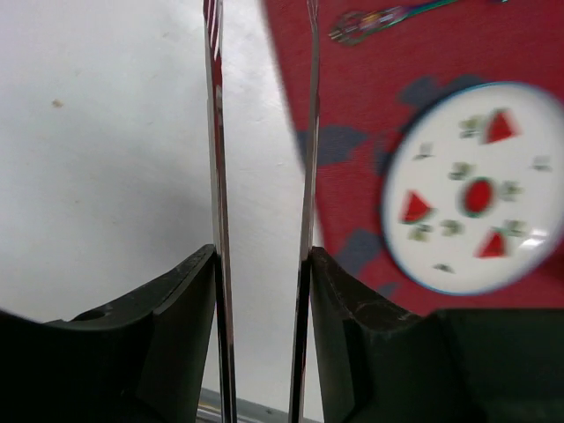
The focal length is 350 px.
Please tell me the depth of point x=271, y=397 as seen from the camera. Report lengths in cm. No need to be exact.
About 39cm from the camera.
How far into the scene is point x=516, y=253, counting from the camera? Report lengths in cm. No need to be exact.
That's 38cm.
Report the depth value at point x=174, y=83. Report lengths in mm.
It's 283mm away.
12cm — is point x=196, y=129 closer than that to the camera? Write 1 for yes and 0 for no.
0
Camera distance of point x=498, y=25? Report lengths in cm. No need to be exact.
Its depth is about 31cm.
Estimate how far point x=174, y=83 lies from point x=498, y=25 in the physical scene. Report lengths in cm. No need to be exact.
Close to 29cm.
